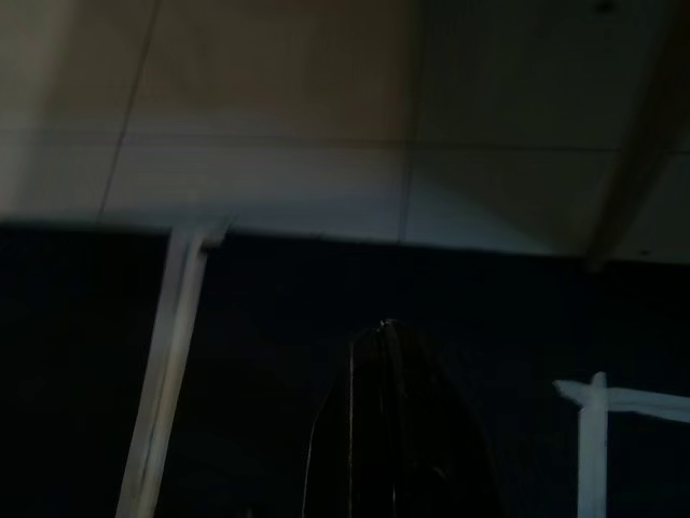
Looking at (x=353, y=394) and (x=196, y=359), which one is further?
(x=196, y=359)

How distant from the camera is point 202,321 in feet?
1.701

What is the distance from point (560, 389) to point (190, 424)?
0.391 meters

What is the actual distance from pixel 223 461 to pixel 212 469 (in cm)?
1.6

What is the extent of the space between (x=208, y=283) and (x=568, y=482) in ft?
1.397

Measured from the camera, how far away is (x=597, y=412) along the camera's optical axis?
0.399 m

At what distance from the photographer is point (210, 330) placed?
0.513 meters

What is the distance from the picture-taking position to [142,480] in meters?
0.490

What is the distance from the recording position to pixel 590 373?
1.336ft

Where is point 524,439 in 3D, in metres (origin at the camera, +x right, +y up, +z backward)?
(0.167, -0.172, -0.406)

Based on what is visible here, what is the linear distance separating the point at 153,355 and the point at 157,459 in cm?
11.6

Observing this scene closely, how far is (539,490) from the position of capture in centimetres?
39.6

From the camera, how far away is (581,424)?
15.75 inches

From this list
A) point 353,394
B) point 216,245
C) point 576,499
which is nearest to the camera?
point 353,394

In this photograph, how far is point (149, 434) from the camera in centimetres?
50.2

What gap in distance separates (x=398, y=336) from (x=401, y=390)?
0.019 metres

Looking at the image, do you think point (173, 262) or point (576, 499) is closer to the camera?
point (576, 499)

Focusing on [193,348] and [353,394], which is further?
[193,348]

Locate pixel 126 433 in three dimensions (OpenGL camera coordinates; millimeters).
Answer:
(-255, -208, -509)

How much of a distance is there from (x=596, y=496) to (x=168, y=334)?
1.545 feet

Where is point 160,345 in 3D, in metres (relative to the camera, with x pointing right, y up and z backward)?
(-0.222, -0.109, -0.524)

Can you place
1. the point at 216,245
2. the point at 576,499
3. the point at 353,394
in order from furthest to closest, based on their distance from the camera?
the point at 216,245 → the point at 576,499 → the point at 353,394

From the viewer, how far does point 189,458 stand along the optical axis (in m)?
0.485
